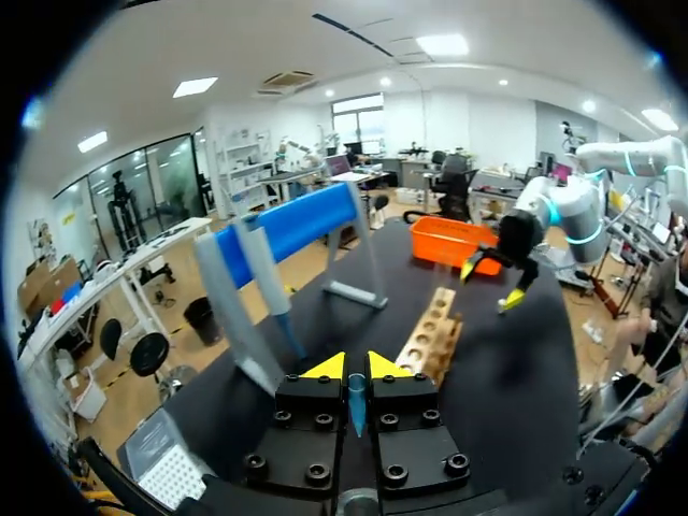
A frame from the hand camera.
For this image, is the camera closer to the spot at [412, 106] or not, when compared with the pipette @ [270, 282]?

no

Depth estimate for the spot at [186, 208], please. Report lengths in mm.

4369 millimetres or so.

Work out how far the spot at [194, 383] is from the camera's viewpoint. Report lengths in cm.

I'd say 32.2 centimetres.

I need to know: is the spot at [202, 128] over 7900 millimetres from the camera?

no

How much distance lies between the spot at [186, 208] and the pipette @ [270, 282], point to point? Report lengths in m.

Approximately 6.008 metres.

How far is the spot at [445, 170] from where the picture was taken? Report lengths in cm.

Close to 266.0 centimetres.

